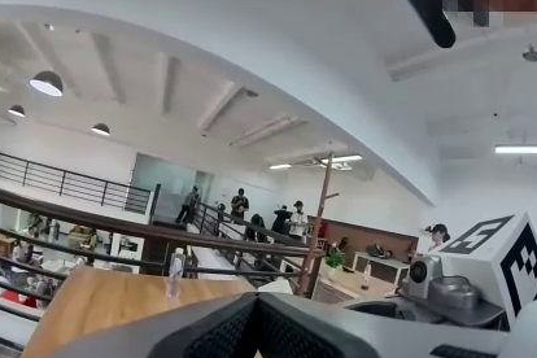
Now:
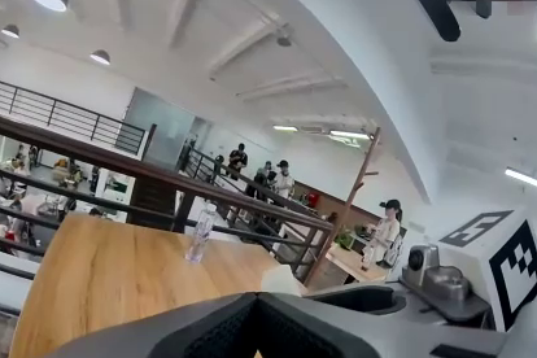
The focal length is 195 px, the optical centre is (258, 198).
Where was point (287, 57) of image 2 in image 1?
[263, 104]
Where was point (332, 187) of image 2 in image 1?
[336, 213]
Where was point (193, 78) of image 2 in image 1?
[188, 137]
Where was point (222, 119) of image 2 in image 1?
[221, 169]
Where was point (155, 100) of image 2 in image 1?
[156, 162]
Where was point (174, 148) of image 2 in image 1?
[180, 203]
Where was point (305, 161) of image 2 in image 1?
[307, 194]
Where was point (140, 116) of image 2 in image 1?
[145, 178]
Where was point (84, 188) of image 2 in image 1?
[100, 249]
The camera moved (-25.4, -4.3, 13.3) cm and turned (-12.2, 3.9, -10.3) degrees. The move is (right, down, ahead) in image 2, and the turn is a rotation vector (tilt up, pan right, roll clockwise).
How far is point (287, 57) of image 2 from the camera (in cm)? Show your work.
Match in image 1: (263, 104)
Lens distortion: too large to triangulate
Depth: about 340.0 cm
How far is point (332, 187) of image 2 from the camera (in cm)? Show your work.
Match in image 1: (336, 213)
Lens distortion: small
Without the rotation = (336, 213) rotated by (12.2, -3.9, 10.3) degrees = (321, 184)
Disparity in x = 321 - 332 = -11 px
Pixels from centre = 321 - 258 = 63 px
Depth = (focal length * move right - pixels from centre * move ahead) / disparity = (195 * (-25.4) - 63 * 13.3) / (-11) = (-4953 - 837.9) / (-11) = -5790.9 / (-11) = 526.4 cm
